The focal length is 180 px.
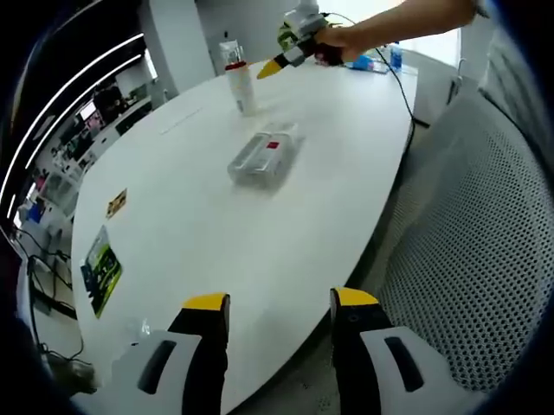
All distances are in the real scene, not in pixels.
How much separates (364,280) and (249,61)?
335.6cm

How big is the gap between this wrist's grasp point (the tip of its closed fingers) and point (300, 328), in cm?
5.3

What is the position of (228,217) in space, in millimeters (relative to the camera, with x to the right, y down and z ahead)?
(-61, 11, 209)

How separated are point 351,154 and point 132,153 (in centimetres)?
60.9

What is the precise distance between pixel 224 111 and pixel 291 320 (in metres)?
0.48

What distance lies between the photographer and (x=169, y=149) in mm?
361

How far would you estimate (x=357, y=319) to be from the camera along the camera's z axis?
0.07 meters

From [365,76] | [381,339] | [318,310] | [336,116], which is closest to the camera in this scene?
[381,339]

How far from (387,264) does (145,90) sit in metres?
4.04

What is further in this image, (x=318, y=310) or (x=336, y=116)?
(x=336, y=116)

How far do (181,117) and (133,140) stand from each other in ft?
0.81

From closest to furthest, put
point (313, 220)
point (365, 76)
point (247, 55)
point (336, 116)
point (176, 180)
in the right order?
point (313, 220), point (176, 180), point (336, 116), point (365, 76), point (247, 55)

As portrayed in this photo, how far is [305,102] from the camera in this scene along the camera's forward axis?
384mm

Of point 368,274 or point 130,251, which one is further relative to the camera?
point 130,251

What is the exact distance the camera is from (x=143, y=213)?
0.24 m

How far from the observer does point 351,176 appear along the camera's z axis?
21.8cm

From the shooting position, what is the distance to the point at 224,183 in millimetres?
245

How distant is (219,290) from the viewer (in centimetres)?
15.8

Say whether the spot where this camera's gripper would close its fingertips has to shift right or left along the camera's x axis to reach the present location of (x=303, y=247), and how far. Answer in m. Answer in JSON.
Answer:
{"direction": "right", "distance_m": 0.025}

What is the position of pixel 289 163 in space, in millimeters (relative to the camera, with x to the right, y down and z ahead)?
(13, -61, 249)

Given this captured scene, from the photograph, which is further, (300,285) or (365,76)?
(365,76)

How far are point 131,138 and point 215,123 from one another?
52.1cm

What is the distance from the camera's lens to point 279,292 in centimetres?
15.0

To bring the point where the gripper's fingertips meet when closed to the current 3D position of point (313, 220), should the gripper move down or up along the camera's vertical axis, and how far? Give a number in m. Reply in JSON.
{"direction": "up", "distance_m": 0.038}

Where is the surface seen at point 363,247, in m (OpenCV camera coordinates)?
(0.080, 0.038, 0.162)

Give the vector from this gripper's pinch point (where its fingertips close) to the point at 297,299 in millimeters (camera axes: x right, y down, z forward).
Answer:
(17, 28, 20)

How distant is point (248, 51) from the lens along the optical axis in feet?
7.08
